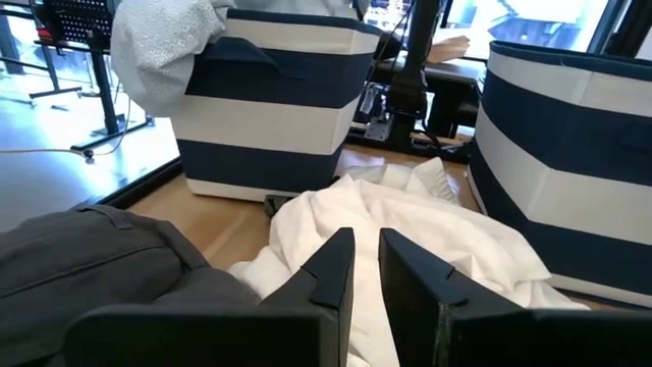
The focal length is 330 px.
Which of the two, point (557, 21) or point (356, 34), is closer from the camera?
point (356, 34)

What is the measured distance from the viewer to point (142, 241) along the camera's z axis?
286 millimetres

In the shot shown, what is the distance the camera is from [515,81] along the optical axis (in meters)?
0.40

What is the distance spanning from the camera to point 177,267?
0.980 feet

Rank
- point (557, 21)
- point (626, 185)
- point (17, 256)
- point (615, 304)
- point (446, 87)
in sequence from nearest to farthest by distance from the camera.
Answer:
point (17, 256) → point (626, 185) → point (615, 304) → point (446, 87) → point (557, 21)

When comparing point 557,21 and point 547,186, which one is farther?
point 557,21

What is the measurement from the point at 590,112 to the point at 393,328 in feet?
1.05

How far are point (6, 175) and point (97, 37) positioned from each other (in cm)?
105.0

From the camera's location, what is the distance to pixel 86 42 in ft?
6.79

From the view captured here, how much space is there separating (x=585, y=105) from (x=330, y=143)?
26.1 cm

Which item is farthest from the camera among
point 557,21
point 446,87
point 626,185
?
point 557,21

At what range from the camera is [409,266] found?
75 mm

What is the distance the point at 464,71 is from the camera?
105.8 centimetres

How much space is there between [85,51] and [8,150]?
0.99 metres

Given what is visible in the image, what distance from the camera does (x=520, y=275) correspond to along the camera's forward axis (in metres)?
0.30

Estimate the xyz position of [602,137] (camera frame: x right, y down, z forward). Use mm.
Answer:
(253, -46, 302)

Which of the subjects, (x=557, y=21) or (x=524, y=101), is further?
(x=557, y=21)

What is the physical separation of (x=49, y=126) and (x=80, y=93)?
2.383 ft

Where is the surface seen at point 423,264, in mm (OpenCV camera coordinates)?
(22, 18, 76)

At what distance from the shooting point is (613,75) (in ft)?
0.91

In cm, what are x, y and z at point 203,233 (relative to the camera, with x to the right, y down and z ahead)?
(-16.8, 6.3, 43.9)

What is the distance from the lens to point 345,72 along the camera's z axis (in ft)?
1.18

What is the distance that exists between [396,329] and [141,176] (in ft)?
1.68
